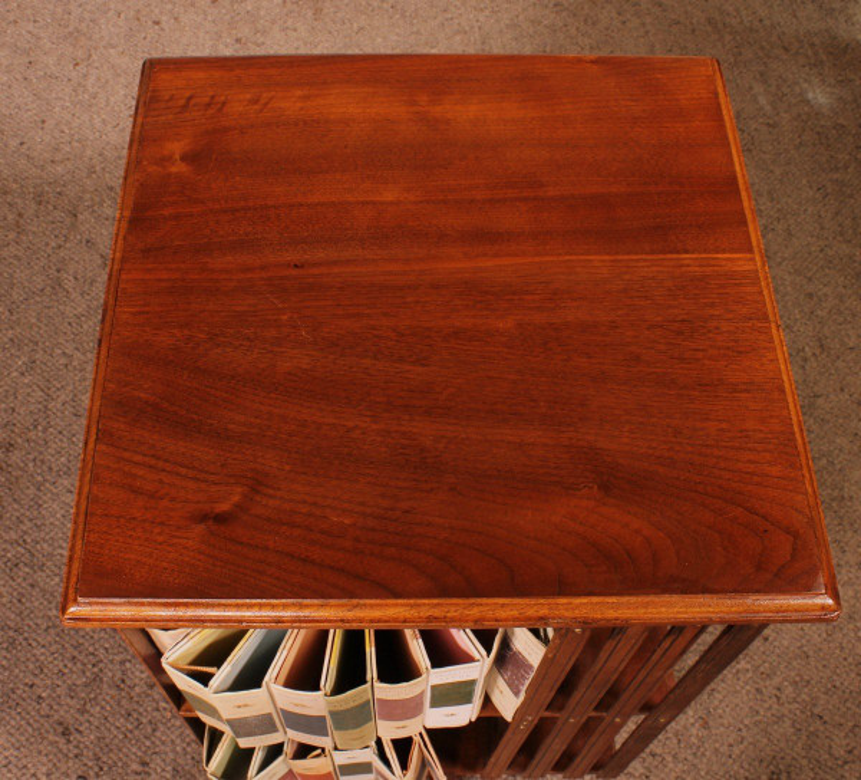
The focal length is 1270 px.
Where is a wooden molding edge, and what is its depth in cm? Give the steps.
Position in the image: (458, 611)
Endpoints: (62, 616), (837, 611)
Apparent size = sqrt((837 - 62)^2 + (616 - 611)^2) = 775 px
Physical size ≈ 47.4 cm
Depth = focal length * physical size / apparent size = 1270 * 47.4 / 775 = 77.7 cm
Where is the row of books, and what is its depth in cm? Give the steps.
Position in the image: (349, 680)
Endpoints: (177, 685), (533, 671)
Apparent size = sqrt((533 - 177)^2 + (685 - 671)^2) = 356 px
Physical size ≈ 25.7 cm
Depth = focal length * physical size / apparent size = 1270 * 25.7 / 356 = 91.7 cm
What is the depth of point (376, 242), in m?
0.902
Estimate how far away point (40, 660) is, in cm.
117.8
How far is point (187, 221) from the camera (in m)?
0.905
